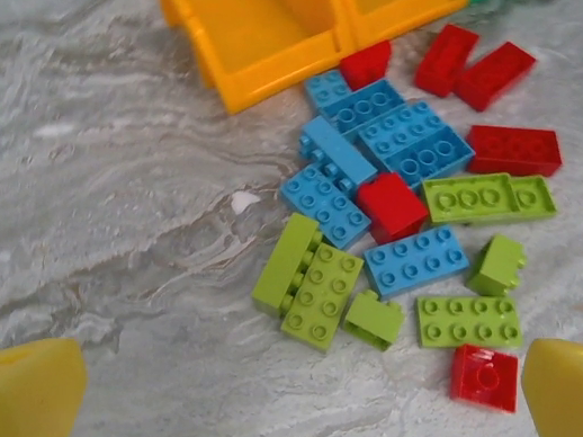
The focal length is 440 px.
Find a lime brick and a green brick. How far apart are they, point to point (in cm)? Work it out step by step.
Lime brick: at (281, 276), depth ≈ 27.8 cm
Green brick: at (451, 321), depth ≈ 28.3 cm
Difference in the image plane ≈ 11.3 cm
Depth difference = 28.3 - 27.8 = 0.5 cm
Total distance = √(difference in the image plane² + depth difference²) = √(11.3² + 0.5²) = 11.3 cm
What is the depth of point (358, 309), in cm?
26.6
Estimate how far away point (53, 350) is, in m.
0.084
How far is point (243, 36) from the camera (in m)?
0.416
